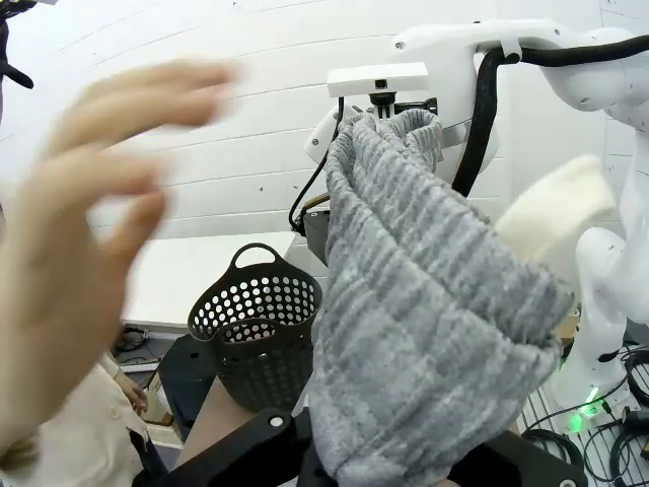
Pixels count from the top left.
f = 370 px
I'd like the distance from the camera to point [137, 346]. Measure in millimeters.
around 2203 millimeters
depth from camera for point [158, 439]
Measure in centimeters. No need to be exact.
around 147 centimeters
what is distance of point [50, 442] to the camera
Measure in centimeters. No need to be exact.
around 35 centimeters
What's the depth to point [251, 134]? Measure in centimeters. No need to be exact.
around 162 centimeters
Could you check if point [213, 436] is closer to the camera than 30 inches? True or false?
true
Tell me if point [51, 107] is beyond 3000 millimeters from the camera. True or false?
false
